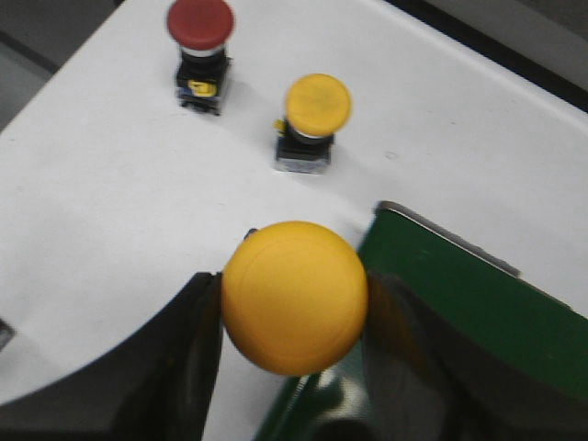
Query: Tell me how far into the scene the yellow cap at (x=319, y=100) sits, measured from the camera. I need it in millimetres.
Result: About 249mm from the camera.
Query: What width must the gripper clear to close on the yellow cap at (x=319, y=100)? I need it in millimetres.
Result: roughly 36mm
